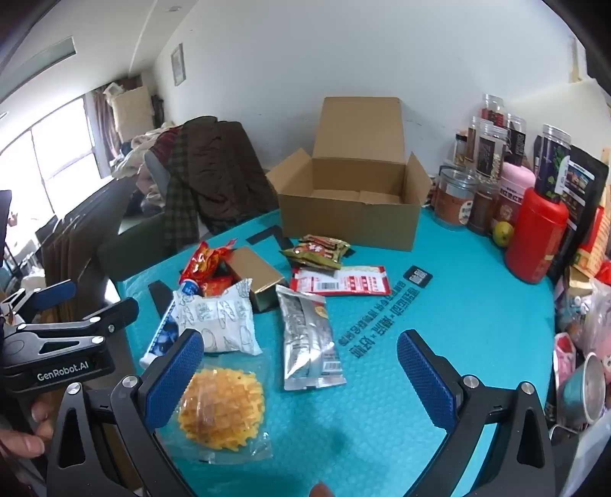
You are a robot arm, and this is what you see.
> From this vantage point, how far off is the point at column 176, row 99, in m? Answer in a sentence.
The z-distance from the camera to the point at column 176, row 99 is 1.619 meters.
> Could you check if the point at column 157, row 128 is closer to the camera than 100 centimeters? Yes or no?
No.
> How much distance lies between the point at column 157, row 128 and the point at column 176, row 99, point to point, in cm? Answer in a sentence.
Measured in 3D, the distance from the point at column 157, row 128 to the point at column 176, row 99 is 77.1 centimeters.
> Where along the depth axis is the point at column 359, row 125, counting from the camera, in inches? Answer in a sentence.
The range from the camera to the point at column 359, row 125 is 21.0 inches.
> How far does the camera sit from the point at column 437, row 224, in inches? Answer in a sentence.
From the viewpoint of this photo, the point at column 437, row 224 is 17.1 inches away.
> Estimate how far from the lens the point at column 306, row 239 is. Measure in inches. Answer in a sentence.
In this image, the depth of the point at column 306, row 239 is roughly 14.1 inches.
